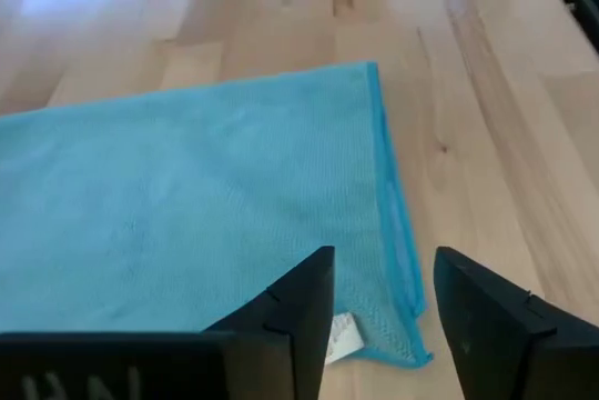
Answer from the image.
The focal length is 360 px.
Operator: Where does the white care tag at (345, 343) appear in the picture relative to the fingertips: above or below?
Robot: Below.
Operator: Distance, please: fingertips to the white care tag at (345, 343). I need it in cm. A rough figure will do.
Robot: Approximately 8 cm.
